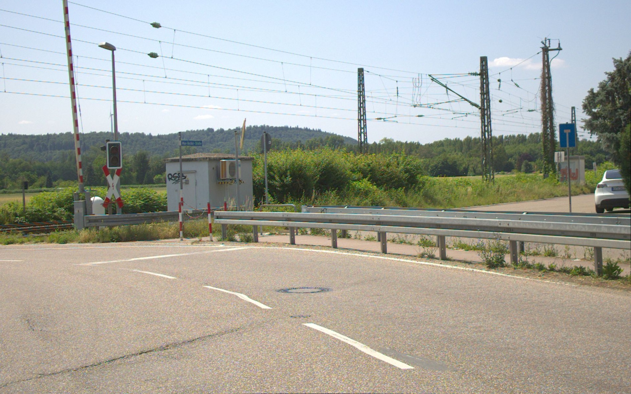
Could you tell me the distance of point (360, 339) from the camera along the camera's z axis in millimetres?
10627

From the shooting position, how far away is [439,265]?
1839 centimetres

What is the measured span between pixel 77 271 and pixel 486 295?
837cm

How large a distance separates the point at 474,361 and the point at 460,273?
782 cm

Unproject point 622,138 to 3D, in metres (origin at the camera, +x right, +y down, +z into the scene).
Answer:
(7.64, -1.33, 27.78)

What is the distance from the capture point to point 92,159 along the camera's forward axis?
32355 millimetres

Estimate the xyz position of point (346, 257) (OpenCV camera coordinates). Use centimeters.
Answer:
(60, 116, 2042)

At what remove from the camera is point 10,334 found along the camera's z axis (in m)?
11.4

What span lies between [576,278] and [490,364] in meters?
6.58

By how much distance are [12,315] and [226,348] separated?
161 inches

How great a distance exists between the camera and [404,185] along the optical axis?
49.2 metres

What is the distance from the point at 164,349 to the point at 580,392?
4.02 metres

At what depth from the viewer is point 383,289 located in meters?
15.2

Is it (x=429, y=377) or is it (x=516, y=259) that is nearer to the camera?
(x=429, y=377)

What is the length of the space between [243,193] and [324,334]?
88.1 feet

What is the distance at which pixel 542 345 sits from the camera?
10.1 meters

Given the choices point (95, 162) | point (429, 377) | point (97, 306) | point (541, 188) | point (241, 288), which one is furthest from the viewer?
point (541, 188)

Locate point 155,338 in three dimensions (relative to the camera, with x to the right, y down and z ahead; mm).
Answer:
(-1530, 1399, 10917)

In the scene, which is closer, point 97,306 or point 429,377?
point 429,377

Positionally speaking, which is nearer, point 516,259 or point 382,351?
point 382,351

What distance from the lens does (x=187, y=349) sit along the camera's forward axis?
10338 mm

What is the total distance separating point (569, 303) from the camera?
13.3 metres

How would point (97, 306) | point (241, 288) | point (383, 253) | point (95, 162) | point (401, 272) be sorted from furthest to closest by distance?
point (95, 162) > point (383, 253) > point (401, 272) > point (241, 288) > point (97, 306)
